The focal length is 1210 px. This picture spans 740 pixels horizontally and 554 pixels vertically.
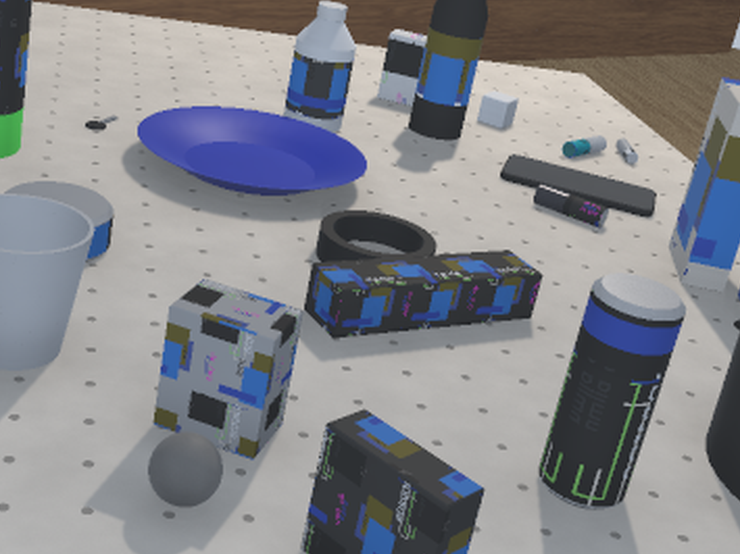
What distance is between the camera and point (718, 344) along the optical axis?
0.98m

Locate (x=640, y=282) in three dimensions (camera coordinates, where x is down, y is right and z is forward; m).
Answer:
(0.003, 0.155, 0.701)

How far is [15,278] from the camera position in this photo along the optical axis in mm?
698

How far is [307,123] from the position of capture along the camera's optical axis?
121.9 centimetres

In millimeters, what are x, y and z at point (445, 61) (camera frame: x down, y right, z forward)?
(-232, 80, 1302)

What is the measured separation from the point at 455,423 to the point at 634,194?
1.823ft

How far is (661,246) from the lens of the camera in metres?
1.16

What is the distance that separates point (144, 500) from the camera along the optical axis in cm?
64.4

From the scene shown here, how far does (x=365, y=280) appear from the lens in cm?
86.3

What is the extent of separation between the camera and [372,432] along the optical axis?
0.60 metres

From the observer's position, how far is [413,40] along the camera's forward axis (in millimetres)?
1407

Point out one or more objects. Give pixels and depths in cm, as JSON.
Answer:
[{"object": "battery", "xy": [570, 205], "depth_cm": 117.4}, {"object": "plate", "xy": [251, 150], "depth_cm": 117.4}, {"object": "cup", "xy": [13, 286], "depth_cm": 70.1}, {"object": "bottle", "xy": [453, 42], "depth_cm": 129.2}]
